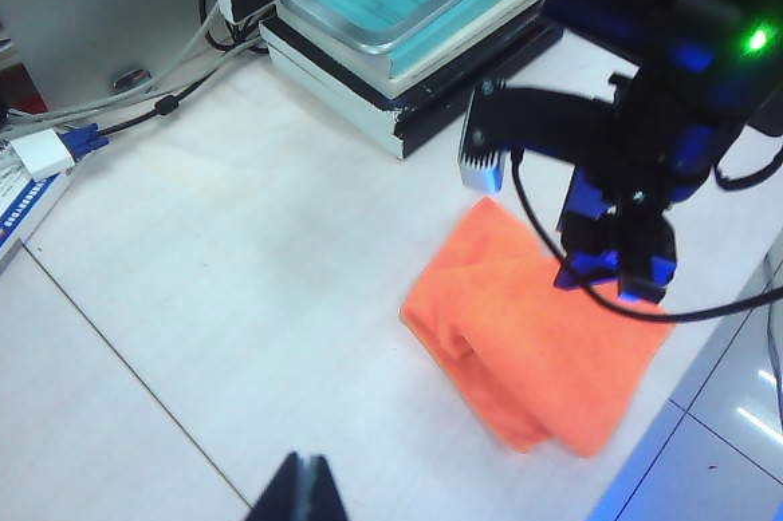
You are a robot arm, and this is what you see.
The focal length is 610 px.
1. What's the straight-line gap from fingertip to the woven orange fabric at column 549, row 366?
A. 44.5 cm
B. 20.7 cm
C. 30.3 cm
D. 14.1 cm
A.
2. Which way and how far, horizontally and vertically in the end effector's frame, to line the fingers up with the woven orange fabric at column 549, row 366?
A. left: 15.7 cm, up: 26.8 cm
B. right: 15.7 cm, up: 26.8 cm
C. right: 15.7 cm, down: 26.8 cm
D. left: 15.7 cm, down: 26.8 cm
C.
